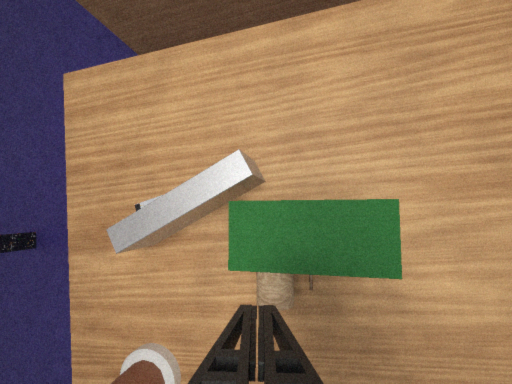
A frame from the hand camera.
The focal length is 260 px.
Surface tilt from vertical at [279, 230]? 90 degrees
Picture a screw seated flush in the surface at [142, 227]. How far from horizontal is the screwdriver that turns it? 90 degrees
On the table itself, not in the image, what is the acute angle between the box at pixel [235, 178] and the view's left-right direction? 28 degrees
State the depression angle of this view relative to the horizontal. 77 degrees
